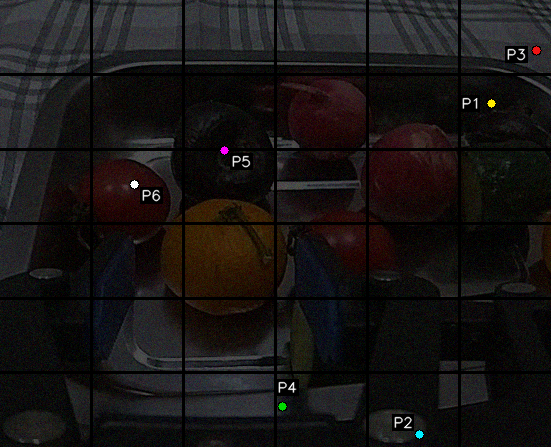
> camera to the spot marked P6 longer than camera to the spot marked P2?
Yes.
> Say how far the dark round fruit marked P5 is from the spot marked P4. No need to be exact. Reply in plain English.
About 11 cm.
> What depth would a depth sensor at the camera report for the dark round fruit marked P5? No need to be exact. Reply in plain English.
Somewhere near 23 cm.
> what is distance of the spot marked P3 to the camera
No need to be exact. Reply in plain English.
That's 32 cm.
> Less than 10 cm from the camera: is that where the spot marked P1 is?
No.
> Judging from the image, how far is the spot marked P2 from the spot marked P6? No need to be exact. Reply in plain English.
They're about 17 cm apart.
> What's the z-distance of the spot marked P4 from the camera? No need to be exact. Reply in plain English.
Estimated at 16 cm.
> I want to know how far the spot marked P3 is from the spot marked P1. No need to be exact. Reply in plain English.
About 6 cm.
